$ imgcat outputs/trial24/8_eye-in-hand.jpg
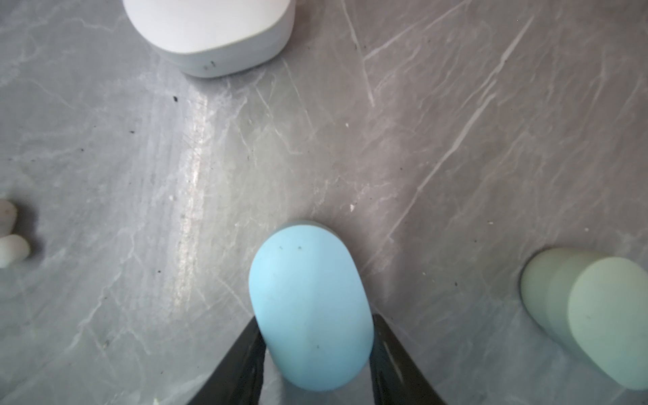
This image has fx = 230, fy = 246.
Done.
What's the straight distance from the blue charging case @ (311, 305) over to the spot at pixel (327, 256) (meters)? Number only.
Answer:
0.017
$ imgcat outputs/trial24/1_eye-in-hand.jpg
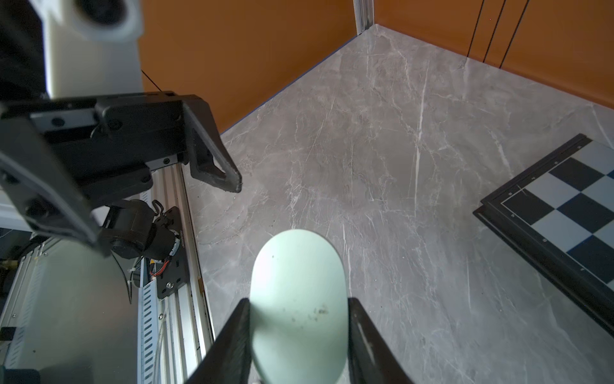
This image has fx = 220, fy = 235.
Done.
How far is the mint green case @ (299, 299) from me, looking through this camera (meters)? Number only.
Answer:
0.083
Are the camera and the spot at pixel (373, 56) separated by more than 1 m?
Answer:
no
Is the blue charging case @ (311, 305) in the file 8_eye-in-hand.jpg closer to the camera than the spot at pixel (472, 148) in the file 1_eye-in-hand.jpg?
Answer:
yes
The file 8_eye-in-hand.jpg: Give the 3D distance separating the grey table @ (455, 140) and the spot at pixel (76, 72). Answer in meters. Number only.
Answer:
0.174
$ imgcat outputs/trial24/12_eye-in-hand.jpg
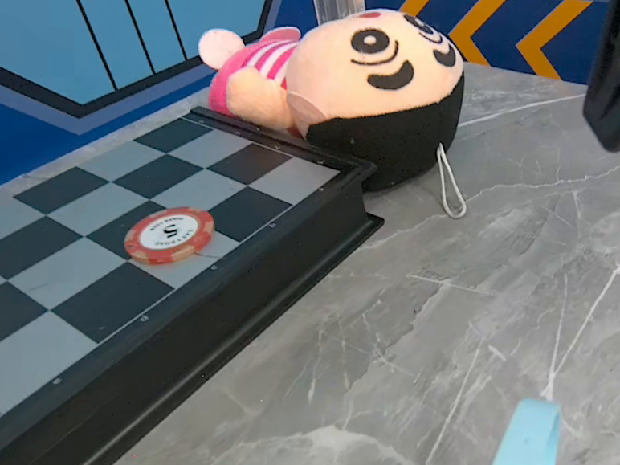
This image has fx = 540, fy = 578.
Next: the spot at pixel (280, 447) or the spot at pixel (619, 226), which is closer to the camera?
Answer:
spot at pixel (280, 447)
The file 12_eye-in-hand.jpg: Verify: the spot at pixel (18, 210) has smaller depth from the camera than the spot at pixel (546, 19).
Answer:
yes
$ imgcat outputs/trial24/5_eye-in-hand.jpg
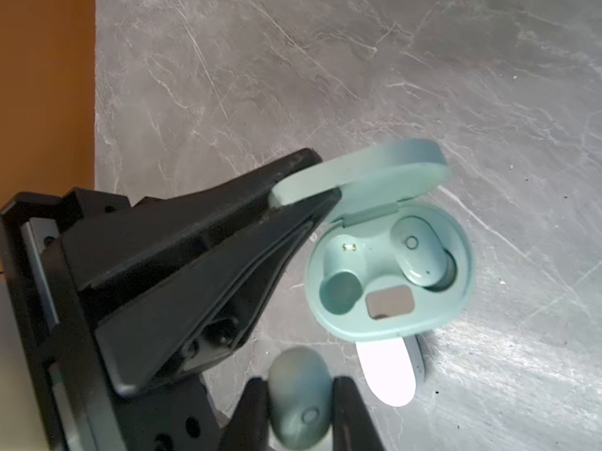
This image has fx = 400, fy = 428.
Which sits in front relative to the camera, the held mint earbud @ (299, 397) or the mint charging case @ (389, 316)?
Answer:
held mint earbud
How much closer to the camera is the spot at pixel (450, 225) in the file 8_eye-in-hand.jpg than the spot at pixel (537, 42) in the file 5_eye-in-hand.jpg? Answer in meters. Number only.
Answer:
0.119
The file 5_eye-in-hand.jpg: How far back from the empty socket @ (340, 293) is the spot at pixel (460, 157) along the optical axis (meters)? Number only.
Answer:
0.121
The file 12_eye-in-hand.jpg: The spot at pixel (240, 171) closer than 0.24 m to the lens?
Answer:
no
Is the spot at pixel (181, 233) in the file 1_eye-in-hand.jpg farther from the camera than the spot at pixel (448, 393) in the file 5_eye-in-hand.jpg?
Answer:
yes
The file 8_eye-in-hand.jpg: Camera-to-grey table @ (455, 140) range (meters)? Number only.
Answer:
0.110
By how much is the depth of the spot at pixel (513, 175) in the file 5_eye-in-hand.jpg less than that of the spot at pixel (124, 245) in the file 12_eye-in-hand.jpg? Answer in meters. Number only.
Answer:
0.042
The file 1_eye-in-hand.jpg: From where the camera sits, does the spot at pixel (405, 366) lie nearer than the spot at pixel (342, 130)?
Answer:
yes
